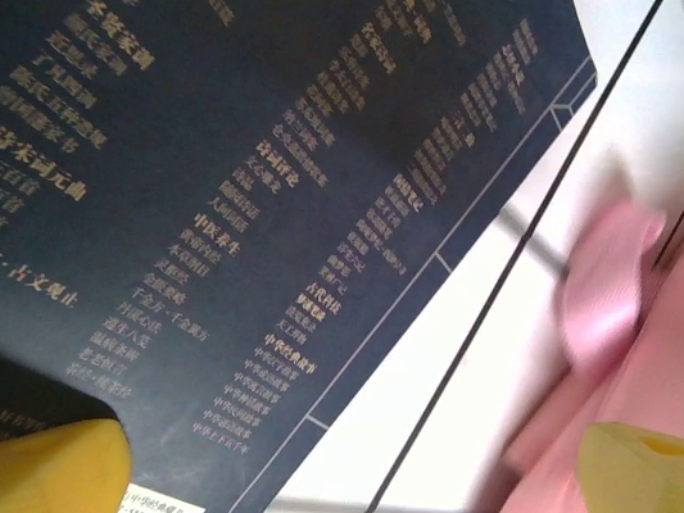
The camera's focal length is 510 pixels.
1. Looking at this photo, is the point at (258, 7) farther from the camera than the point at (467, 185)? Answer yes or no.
No
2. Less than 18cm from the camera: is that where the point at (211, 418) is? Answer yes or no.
Yes
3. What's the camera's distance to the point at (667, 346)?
I'd say 16.6cm.
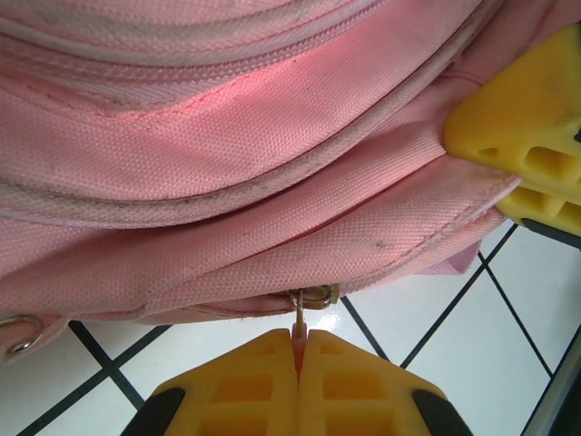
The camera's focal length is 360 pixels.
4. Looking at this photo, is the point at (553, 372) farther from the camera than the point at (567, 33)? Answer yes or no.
Yes
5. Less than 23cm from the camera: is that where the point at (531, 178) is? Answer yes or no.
Yes
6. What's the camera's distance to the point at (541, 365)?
I'd say 24.6cm.
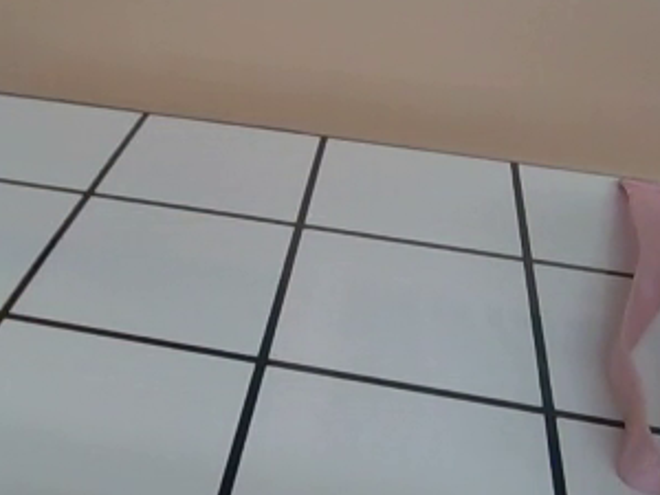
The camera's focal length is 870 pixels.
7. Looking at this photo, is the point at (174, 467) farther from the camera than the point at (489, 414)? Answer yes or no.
No
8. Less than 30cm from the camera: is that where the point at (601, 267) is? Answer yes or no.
No
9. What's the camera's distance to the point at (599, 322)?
I'd say 35.7cm.
